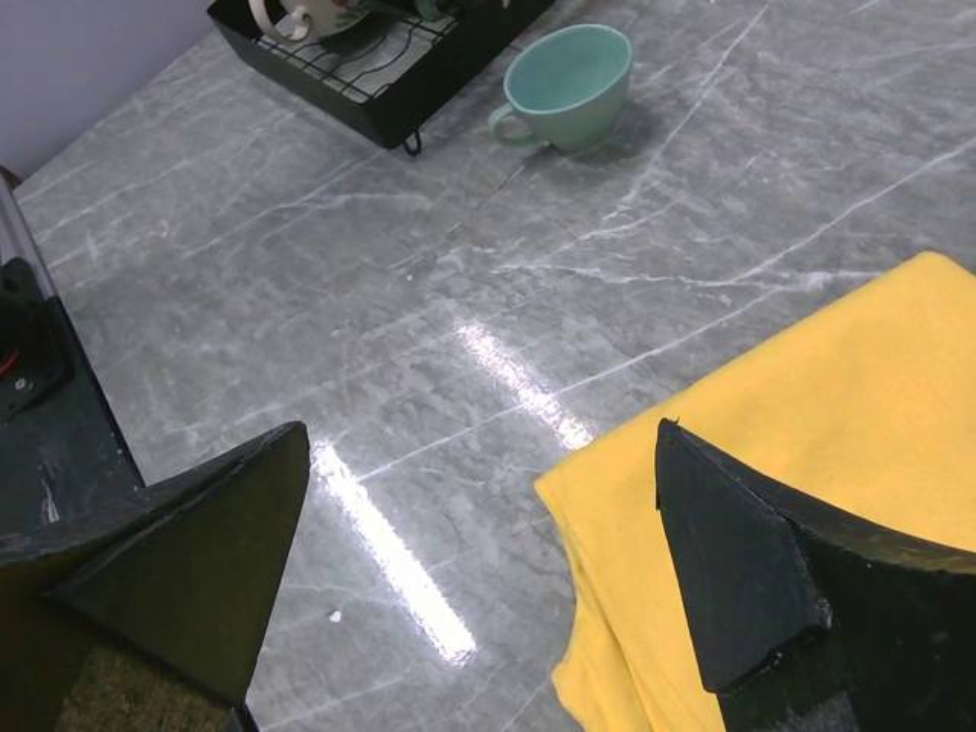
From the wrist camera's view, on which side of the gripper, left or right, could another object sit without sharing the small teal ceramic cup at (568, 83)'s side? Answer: left
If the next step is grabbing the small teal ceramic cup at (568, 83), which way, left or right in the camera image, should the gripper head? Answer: right
